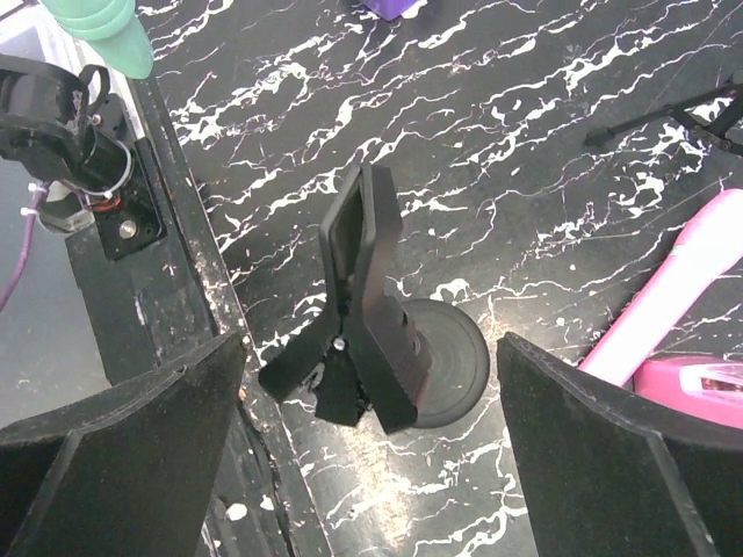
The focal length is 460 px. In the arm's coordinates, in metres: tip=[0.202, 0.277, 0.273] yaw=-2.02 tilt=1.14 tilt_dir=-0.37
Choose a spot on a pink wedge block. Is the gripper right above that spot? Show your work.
Pink wedge block: at (697, 383)
Going straight down, the gripper lands at: (386, 356)
Gap right in the image: about 0.181 m
Gap up in the image: about -0.006 m
Image right, in the arm's axes = (cos(yaw), sin(yaw)) = (cos(-2.02), sin(-2.02)) = (-0.434, -0.901)
Image up, in the arm's axes = (-sin(yaw), cos(yaw)) = (0.901, -0.434)
Move = gap right * image right + gap up * image up = 0.181 * (-0.434, -0.901) + (-0.006) * (0.901, -0.434) = (-0.084, -0.160) m
Target = tip + move = (0.202, 0.277) + (-0.084, -0.160) = (0.118, 0.117) m
Distance to move = sqrt((-0.084)^2 + (-0.160)^2) = 0.181 m
Lined up (within 0.02 m)? 0.181 >= 0.02, so no
